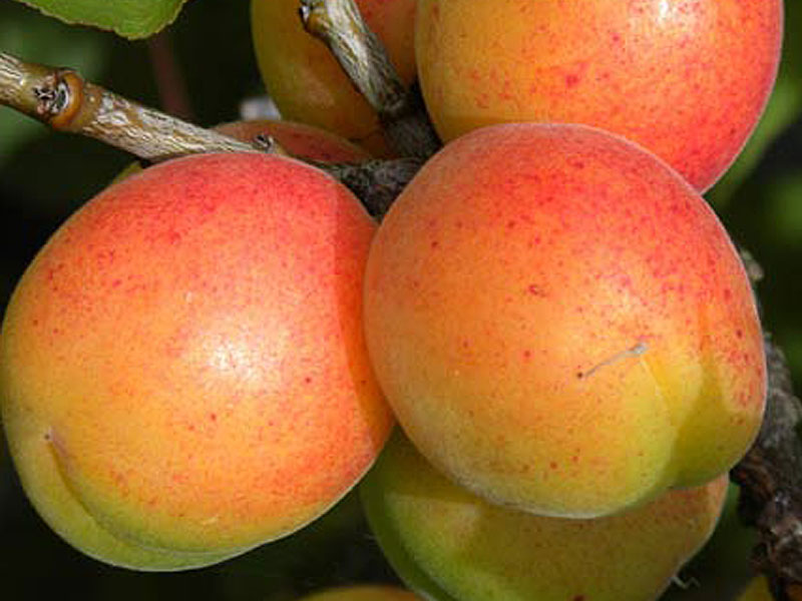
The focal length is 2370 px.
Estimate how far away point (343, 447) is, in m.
0.283
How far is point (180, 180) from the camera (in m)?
0.285
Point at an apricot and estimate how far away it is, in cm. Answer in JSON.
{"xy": [563, 322], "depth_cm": 26.6}
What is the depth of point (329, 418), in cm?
28.0
